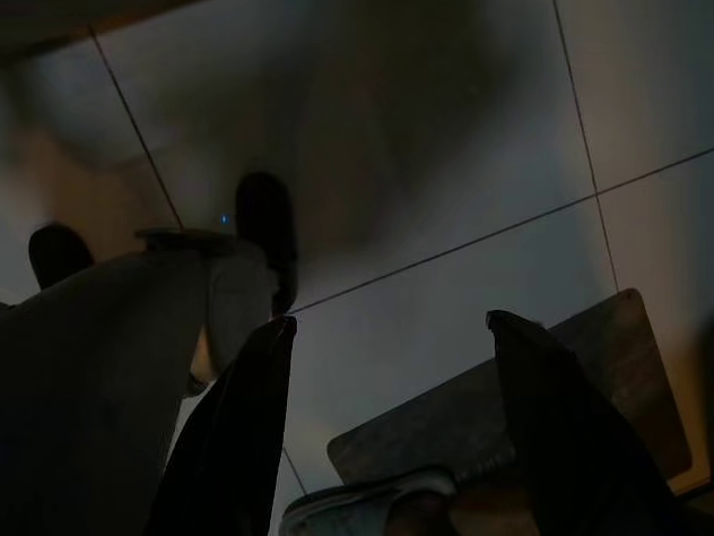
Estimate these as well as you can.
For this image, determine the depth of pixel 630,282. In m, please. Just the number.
0.716
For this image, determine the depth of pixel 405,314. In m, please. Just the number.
0.663
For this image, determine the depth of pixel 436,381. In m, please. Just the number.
0.691
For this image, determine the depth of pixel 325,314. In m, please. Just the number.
0.647
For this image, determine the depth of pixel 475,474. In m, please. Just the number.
0.731
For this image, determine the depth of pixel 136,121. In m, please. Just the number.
0.554
